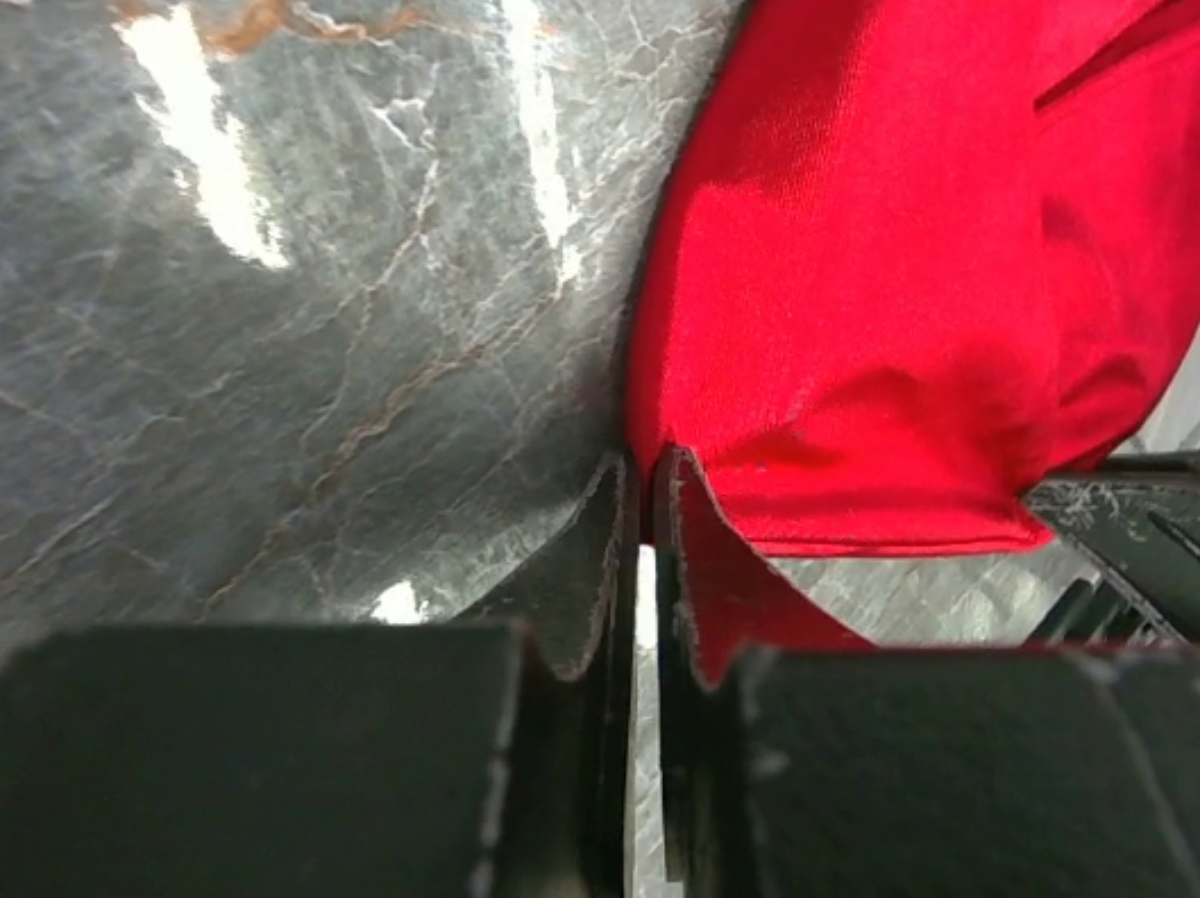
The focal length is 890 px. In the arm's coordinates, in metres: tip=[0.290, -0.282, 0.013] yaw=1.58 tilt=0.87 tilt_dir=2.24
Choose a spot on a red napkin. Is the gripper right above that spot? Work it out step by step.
Red napkin: pixel (976, 150)
Going straight down, the gripper lands at: (625, 455)
Offset right in the picture ≈ 0.094 m
Offset up in the picture ≈ 0.042 m
Picture right, in the arm's axes = (cos(yaw), sin(yaw)) = (cos(1.58), sin(1.58)) = (-0.009, 1.000)
Picture up, in the arm's axes = (-sin(yaw), cos(yaw)) = (-1.000, -0.009)
Move = offset right × picture right + offset up × picture up = 0.094 × (-0.009, 1.000) + 0.042 × (-1.000, -0.009) = (-0.043, 0.094) m
Goal = tip + move = (0.290, -0.282) + (-0.043, 0.094) = (0.247, -0.188) m
Length of the move = √((-0.043)² + 0.094²) = 0.103 m
Lined up (within 0.02 m)? 0.103 ≥ 0.02, so no
